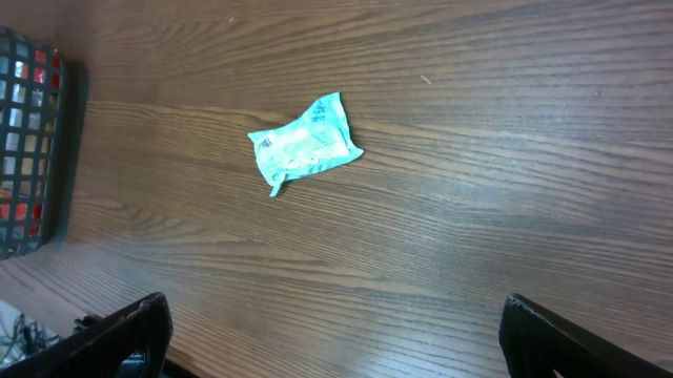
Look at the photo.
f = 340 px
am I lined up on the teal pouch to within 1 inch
no
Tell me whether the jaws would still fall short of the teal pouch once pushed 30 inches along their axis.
no
